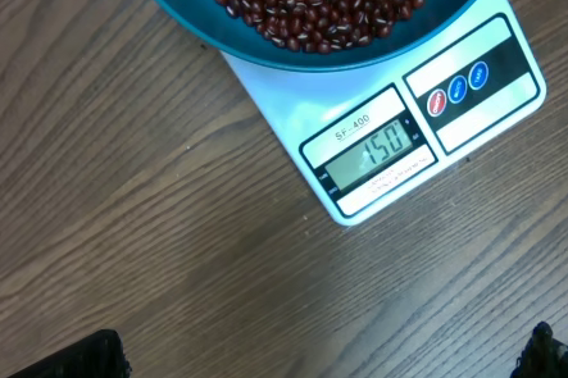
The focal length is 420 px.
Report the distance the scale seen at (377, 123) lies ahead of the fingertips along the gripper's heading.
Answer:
approximately 0.175 m
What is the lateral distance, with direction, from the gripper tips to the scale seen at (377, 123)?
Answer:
right: 0.029 m
